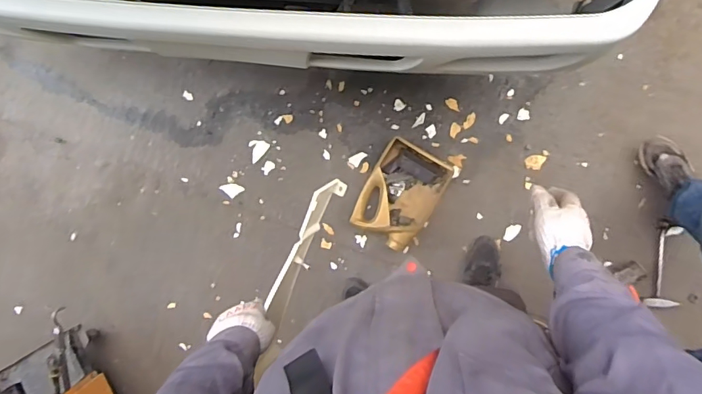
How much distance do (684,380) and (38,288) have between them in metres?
1.72

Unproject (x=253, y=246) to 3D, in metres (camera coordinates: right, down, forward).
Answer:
(-0.305, 0.155, 1.497)

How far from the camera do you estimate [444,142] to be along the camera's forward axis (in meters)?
1.44

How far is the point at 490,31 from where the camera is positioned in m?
0.92

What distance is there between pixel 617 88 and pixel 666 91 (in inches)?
5.20

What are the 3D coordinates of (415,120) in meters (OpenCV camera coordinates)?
(0.196, -0.232, 1.451)

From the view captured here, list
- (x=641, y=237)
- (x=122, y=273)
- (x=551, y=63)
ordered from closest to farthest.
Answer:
(x=551, y=63) → (x=641, y=237) → (x=122, y=273)

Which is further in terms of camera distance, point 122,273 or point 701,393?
point 122,273

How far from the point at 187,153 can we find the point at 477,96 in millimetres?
923

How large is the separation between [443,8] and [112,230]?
4.309ft

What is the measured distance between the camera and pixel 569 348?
0.52 m

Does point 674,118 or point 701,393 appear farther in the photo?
point 674,118

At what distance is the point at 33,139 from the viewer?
155.8cm

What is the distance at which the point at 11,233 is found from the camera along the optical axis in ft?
5.21

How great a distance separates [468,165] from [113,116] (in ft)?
3.76

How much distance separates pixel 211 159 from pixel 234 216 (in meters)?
0.20

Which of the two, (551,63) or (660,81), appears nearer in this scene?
(551,63)

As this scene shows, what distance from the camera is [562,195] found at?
0.69 m

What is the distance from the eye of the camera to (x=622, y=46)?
1409 millimetres

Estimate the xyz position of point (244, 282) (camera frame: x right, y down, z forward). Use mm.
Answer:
(-332, 265, 1493)

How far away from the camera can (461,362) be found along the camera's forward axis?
0.38m

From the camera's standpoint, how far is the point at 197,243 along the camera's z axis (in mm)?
1514

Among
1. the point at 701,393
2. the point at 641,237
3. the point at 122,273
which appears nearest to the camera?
the point at 701,393
